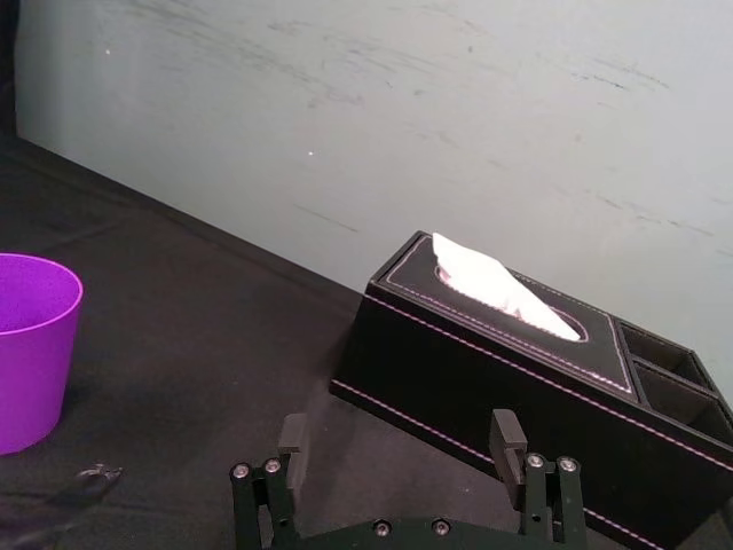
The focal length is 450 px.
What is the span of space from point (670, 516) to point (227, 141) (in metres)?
0.723

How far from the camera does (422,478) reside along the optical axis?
11.07 inches

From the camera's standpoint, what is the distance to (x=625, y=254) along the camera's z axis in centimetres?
59.6

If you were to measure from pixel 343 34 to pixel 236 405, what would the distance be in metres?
0.534

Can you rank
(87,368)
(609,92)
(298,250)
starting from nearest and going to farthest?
(87,368) < (609,92) < (298,250)

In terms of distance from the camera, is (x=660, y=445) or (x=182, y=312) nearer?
(x=660, y=445)

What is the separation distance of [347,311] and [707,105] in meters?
0.476

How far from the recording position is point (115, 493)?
216 millimetres

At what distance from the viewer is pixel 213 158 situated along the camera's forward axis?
75.2 centimetres

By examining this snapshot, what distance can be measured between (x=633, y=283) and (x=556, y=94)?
0.271 meters

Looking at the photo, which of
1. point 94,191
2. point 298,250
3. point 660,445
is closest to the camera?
point 660,445

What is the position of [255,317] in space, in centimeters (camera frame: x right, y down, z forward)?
(-9.4, 2.9, 36.8)

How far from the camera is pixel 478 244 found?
65.4 cm

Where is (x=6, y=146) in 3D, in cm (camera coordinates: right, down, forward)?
(-39.9, -14.9, 48.9)

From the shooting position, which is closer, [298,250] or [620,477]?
[620,477]

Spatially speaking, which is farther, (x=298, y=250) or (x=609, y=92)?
(x=298, y=250)

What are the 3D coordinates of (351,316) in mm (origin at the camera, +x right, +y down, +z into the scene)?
(-18, 32, 414)

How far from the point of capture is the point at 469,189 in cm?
63.1

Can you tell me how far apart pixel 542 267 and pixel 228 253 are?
42.9 cm

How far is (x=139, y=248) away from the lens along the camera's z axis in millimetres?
401

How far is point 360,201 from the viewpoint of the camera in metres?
0.691

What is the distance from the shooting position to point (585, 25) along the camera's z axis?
522mm

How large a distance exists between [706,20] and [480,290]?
1.477 ft
